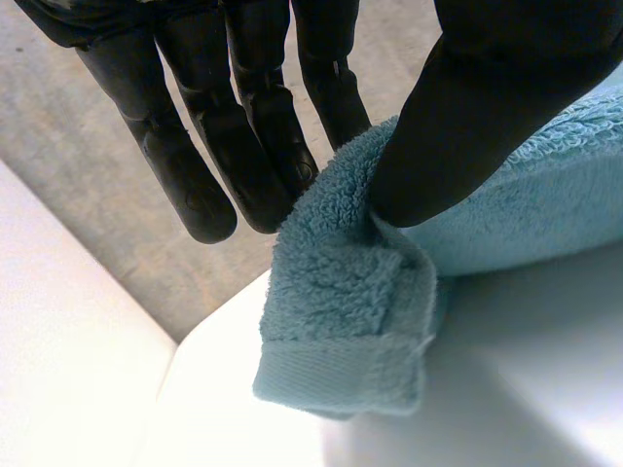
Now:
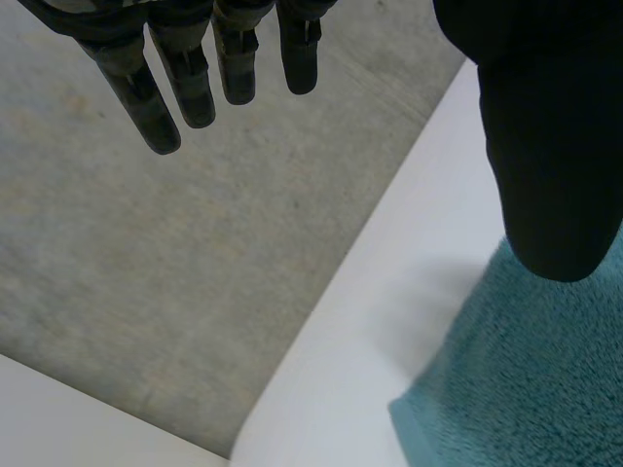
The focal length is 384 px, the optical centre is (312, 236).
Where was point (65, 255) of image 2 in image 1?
[108, 129]
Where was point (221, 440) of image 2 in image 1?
[178, 328]
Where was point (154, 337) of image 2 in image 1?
[154, 224]
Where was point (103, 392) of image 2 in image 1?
[97, 253]
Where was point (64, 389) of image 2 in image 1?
[69, 236]
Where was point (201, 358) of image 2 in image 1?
[185, 256]
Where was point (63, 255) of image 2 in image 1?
[106, 129]
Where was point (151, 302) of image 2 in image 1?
[162, 194]
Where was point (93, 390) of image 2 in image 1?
[90, 248]
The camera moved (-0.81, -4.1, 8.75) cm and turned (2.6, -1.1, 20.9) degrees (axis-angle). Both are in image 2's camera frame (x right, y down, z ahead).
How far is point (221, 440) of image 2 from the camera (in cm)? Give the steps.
In image 1: (178, 328)
Lens distortion: small
Corrected for the turn = (178, 328) rotated by (-2.6, 1.1, -20.9) degrees = (229, 387)
Disparity in y = 387 - 440 = -53 px
Pixels from centre = 387 - 236 = 151 px
Depth = (focal length * move down - pixels from centre * move ahead) / disparity = (384 * (-4.1) - 151 * 8.75) / (-53) = (-1574.4 - 1321.25) / (-53) = -2895.65 / (-53) = 54.6 cm
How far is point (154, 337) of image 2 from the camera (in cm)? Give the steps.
In image 1: (154, 224)
Lens distortion: small
Corrected for the turn = (154, 224) rotated by (-2.6, 1.1, -20.9) degrees = (171, 297)
Disparity in y = 297 - 337 = -40 px
Pixels from centre = 297 - 236 = 61 px
Depth = (focal length * move down - pixels from centre * move ahead) / disparity = (384 * (-4.1) - 61 * 8.75) / (-40) = (-1574.4 - 533.75) / (-40) = -2108.15 / (-40) = 52.7 cm
